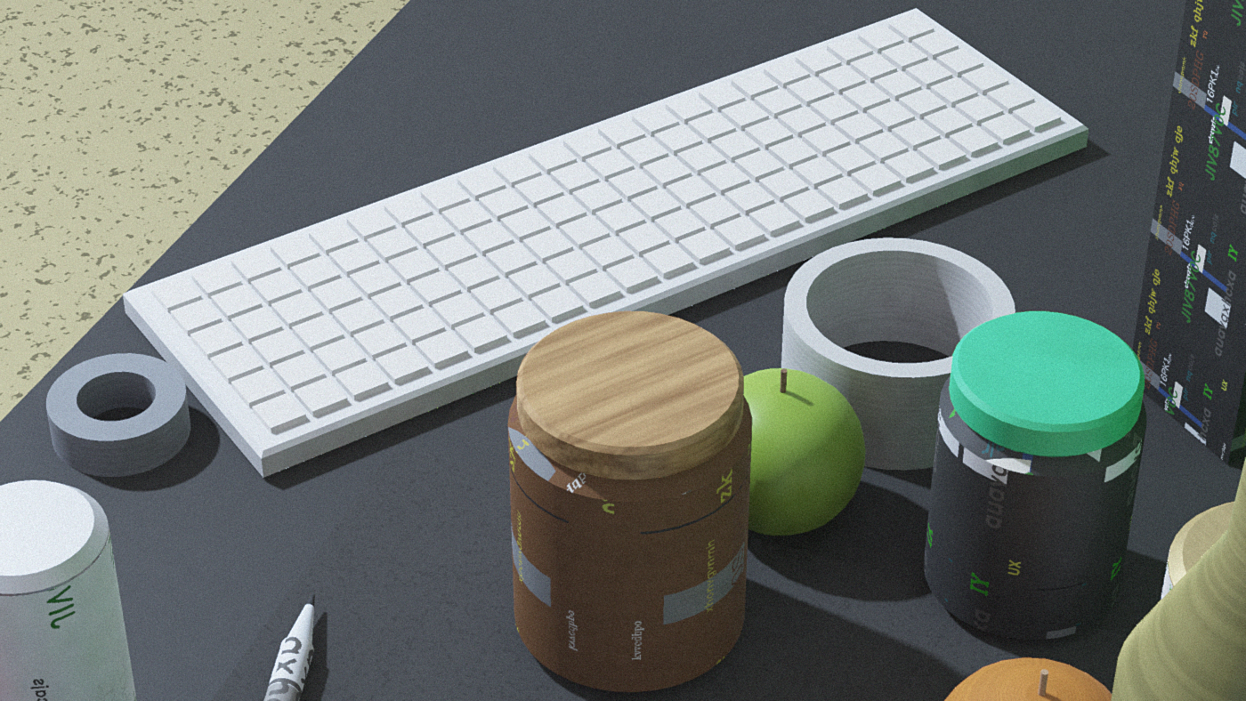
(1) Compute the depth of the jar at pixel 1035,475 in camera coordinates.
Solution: 92.9 cm
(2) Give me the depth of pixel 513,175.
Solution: 119.8 cm
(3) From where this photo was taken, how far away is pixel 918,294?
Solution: 111.2 cm
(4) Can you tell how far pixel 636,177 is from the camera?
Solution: 119.7 cm
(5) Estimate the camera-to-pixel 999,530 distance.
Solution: 95.0 cm
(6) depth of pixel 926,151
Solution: 121.3 cm
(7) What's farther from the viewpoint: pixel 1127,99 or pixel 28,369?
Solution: pixel 28,369
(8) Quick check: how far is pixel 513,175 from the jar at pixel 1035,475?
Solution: 35.4 cm
